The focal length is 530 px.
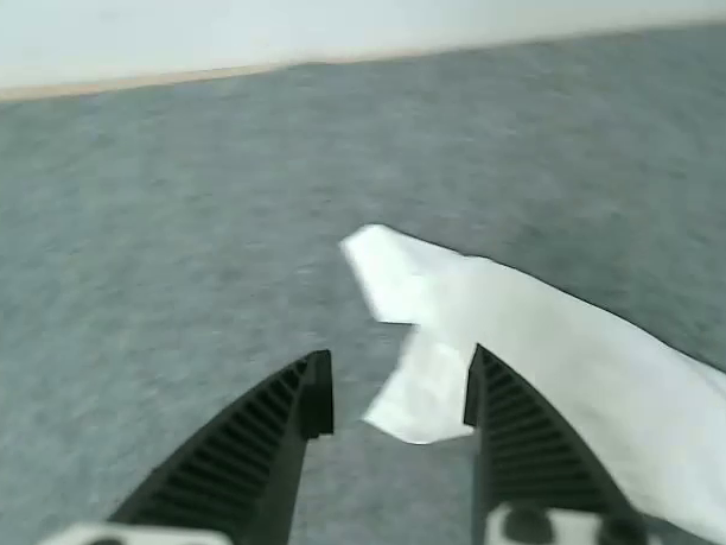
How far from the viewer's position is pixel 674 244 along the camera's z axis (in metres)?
0.363

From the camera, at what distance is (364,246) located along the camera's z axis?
389 millimetres

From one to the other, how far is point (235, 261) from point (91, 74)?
0.235 m

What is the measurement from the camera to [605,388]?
0.319 m

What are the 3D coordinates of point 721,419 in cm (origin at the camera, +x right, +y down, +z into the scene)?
(19.4, 8.0, 29.0)

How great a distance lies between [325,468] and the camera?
335 millimetres

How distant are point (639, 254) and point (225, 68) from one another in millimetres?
365

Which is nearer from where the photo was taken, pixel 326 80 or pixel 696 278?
pixel 696 278

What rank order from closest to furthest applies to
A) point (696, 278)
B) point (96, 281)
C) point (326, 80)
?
point (696, 278)
point (96, 281)
point (326, 80)

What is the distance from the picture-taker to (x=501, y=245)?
14.86 inches

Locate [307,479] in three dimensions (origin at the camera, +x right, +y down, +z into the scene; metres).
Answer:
(-0.034, 0.129, 0.334)

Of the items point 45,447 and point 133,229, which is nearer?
point 45,447

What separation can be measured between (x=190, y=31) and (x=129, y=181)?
131 mm

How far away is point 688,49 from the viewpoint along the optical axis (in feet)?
1.381

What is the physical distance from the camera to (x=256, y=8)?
0.419 metres

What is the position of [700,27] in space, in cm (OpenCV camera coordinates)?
(26.9, -19.5, 42.7)

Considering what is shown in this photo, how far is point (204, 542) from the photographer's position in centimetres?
7.2

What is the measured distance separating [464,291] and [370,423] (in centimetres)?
10.6

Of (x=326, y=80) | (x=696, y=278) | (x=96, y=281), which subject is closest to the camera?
(x=696, y=278)

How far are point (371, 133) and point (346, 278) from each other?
12.5 cm

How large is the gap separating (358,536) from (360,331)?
12.5 cm

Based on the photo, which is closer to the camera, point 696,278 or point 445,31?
point 696,278

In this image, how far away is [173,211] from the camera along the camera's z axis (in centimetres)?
42.3
